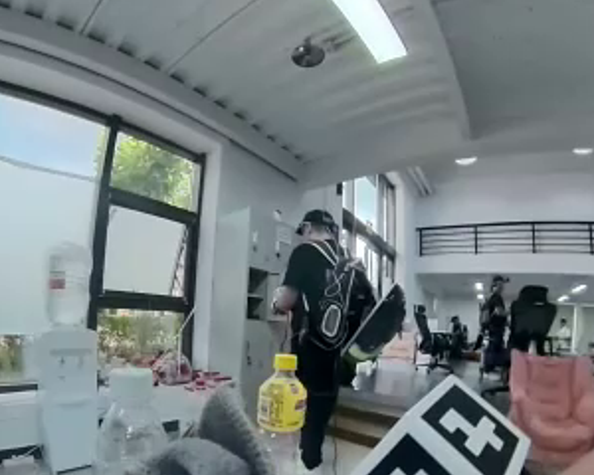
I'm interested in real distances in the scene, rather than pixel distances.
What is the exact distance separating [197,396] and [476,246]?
8.23 m

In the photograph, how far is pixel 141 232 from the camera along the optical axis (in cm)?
244.4

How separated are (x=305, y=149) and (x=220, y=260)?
1.79m

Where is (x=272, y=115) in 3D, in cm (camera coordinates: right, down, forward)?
(-22.1, -121.6, 304.8)

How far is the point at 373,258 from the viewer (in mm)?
6630

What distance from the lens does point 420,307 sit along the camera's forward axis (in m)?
5.07

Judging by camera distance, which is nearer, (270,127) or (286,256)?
(286,256)

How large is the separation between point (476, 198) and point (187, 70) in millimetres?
7930

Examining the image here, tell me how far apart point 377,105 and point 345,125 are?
41.7 centimetres

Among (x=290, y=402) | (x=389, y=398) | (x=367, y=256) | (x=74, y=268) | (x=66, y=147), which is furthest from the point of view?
(x=367, y=256)

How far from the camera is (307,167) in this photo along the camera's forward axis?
3861mm

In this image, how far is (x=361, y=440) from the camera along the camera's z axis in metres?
2.03

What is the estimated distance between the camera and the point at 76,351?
1.30 meters

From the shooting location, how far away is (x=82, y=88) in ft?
6.47

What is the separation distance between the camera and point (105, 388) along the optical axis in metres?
1.67

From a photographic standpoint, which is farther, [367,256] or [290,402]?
[367,256]

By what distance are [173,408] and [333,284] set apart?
1.56 meters

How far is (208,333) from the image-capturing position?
2424 mm

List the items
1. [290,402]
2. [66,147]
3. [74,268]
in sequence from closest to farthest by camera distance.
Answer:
[290,402] < [74,268] < [66,147]

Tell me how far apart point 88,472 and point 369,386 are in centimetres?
303.0

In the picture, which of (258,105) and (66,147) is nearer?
(66,147)

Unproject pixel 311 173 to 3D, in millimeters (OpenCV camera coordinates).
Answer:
(185, -788, 3810)

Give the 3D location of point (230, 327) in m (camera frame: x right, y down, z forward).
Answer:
(-0.531, 0.712, 2.286)
